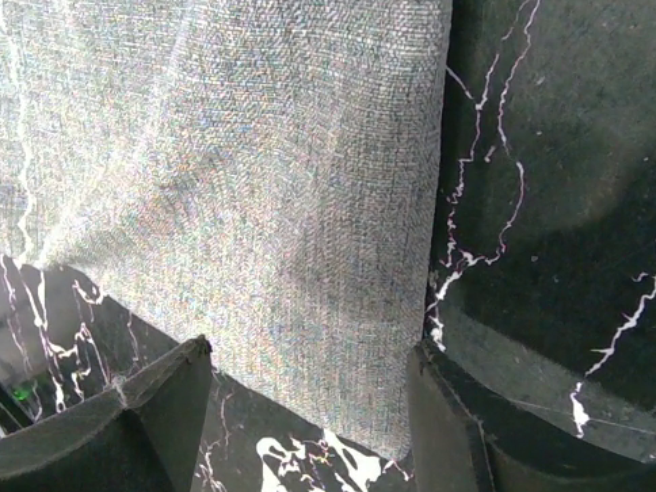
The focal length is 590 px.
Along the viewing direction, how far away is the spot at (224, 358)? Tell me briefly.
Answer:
Close to 8.6 inches.
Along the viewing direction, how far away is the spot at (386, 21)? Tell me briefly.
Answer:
Close to 5.2 inches.
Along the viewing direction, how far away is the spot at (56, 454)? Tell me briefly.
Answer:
Close to 2.9 inches.
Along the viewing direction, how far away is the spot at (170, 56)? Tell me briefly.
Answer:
Close to 8.0 inches.
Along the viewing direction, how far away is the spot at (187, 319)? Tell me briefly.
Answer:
Close to 9.0 inches.
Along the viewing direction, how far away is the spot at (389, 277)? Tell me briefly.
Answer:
Close to 6.4 inches.
